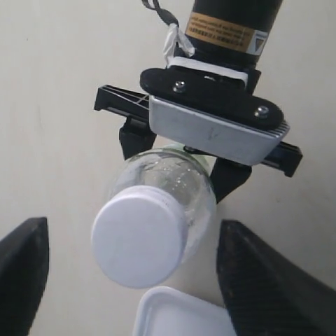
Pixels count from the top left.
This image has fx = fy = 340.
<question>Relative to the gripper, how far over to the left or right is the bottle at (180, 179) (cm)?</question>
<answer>For the bottle at (180, 179): 2.4 centimeters to the right.</answer>
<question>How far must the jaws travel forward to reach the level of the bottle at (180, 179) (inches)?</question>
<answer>Looks like 2.6 inches.</answer>
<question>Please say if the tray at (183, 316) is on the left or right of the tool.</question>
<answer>Right, judging by the image.</answer>
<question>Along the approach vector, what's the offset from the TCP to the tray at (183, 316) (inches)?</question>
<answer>The tray at (183, 316) is 6.9 inches ahead.</answer>
